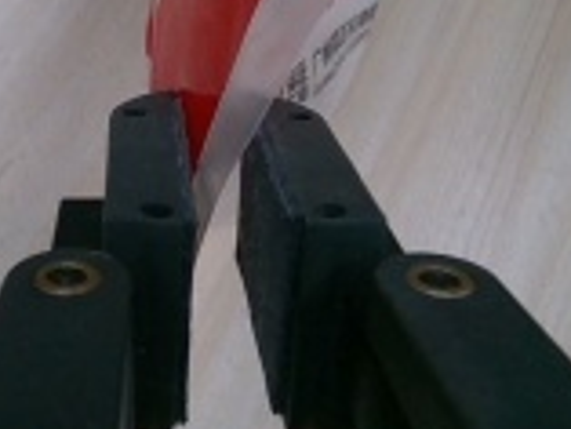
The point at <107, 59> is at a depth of 18.3 cm.
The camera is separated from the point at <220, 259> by 17.3 cm.
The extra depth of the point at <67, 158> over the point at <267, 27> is 8.1 cm.
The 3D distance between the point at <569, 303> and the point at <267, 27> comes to 12.7 cm.
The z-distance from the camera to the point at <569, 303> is 19.2 cm.
